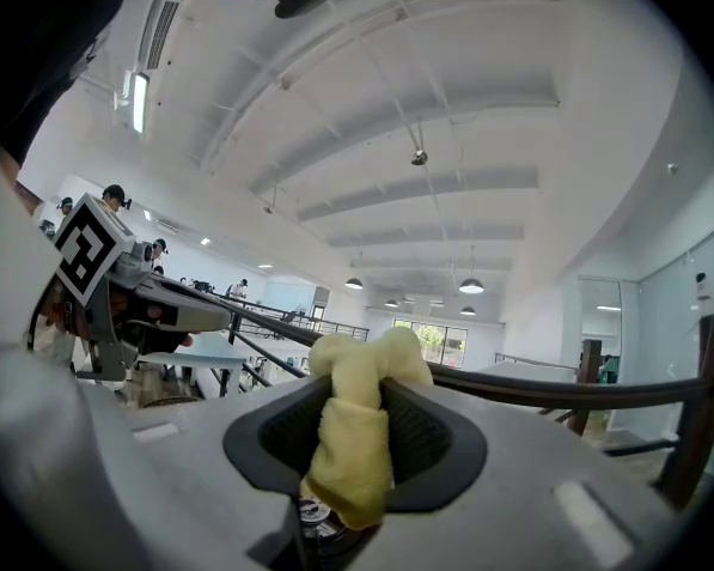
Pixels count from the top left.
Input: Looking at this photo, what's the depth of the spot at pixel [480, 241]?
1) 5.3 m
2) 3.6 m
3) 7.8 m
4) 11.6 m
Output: 2
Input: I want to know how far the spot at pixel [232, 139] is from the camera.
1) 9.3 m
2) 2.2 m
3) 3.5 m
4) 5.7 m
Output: 2
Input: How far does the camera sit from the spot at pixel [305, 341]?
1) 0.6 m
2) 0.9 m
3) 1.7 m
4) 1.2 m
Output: 2
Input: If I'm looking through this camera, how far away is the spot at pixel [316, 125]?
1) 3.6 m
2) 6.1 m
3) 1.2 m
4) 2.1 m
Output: 4
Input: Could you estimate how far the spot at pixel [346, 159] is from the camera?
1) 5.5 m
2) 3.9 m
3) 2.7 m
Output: 3
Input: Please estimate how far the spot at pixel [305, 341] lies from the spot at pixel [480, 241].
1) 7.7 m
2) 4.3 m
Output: 2
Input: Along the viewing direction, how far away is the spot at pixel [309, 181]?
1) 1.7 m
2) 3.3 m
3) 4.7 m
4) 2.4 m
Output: 2
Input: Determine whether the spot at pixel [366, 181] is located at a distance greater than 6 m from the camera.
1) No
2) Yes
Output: 1
